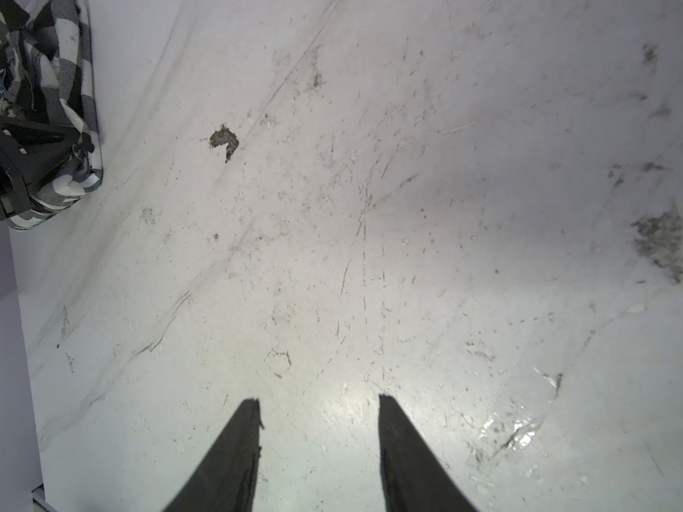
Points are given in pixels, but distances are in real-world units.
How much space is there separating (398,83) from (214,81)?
5.95 inches

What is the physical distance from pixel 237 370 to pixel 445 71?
0.797ft

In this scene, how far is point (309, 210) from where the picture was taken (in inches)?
7.71

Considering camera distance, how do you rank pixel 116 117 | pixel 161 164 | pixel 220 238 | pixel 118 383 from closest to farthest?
pixel 220 238, pixel 161 164, pixel 116 117, pixel 118 383

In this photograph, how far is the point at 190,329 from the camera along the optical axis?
25.7 cm

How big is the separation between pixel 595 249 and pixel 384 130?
114 mm

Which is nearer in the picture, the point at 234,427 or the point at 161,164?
the point at 234,427

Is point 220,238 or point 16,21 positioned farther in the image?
point 16,21

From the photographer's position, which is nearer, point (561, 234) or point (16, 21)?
point (561, 234)

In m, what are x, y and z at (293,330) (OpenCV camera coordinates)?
(-0.036, 0.050, 0.209)

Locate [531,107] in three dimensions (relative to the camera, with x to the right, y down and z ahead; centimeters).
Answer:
(8.9, -6.6, 14.3)

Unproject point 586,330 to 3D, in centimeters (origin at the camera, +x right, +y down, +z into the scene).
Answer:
(11.0, 3.1, 14.3)

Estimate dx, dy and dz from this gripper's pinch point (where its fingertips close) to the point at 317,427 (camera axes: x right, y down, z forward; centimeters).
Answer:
(-0.8, 6.6, 11.2)

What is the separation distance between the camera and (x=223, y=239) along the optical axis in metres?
0.231

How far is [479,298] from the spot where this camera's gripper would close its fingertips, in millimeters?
107

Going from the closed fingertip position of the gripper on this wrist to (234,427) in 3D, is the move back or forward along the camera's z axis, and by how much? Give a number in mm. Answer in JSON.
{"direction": "back", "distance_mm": 18}

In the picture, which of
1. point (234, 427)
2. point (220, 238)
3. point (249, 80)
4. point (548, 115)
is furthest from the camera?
point (220, 238)

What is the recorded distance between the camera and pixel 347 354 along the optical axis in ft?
0.634

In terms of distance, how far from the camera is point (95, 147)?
29.3 centimetres

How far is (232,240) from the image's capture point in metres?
0.227

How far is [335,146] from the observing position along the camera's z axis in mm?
184

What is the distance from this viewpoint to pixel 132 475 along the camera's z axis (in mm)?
321

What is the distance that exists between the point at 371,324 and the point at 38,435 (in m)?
0.633

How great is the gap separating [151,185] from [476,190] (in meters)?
0.279

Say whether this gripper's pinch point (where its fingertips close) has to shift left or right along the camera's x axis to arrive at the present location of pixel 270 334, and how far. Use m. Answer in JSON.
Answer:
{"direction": "left", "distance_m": 0.045}

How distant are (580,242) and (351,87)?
141 millimetres

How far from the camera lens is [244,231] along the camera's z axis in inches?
8.70
